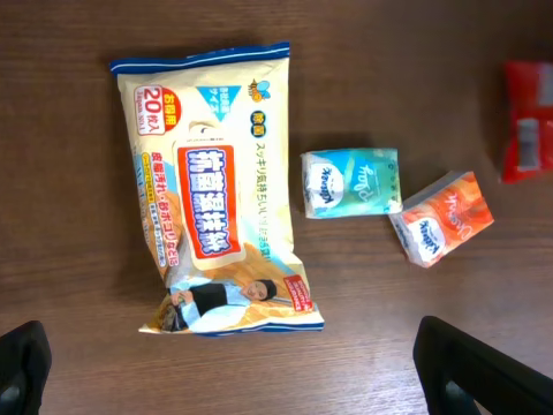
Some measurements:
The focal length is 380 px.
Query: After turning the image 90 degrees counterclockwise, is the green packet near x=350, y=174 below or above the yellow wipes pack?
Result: above
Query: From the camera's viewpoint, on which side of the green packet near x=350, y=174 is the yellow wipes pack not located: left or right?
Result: right
